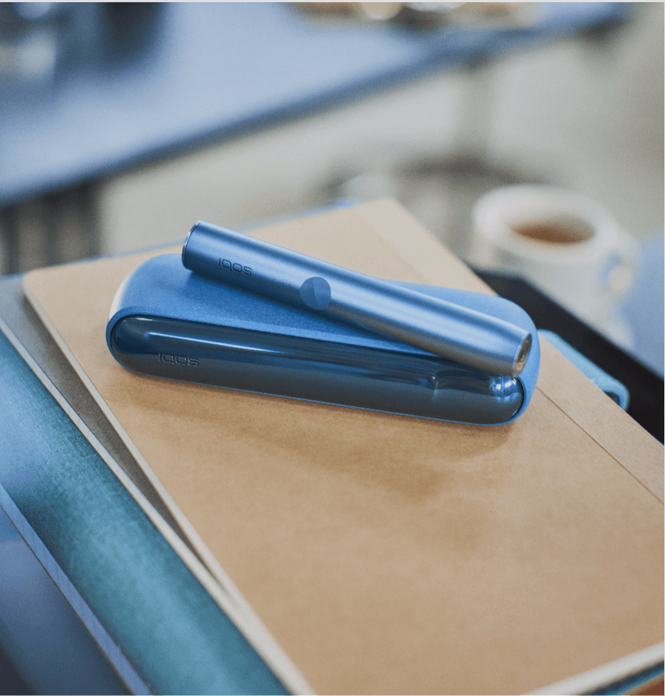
Operator: Tell me how far into the scene the kraft paper notebook cover at pixel (395, 498) sits, measured from the camera. (in millimetres) Answer in JSON.
Robot: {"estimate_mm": 318}
Operator: Set the gripper width for the metallic blue pen-shaped device at pixel (357, 300): how wide is it? (in millimetres) Answer in JSON.
Robot: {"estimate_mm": 14}
Operator: Estimate the actual length of the glossy blue charger case. (in millimetres) Answer in JSON.
Robot: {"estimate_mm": 122}
Operator: Measure the metallic blue pen-shaped device at pixel (357, 300) for me, longest side. (in millimetres) Answer in JSON.
Robot: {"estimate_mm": 101}
Operator: If you measured the white ceramic mug with a tape, what would you get along its longest side? (in millimetres) Answer in JSON.
Robot: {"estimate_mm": 73}
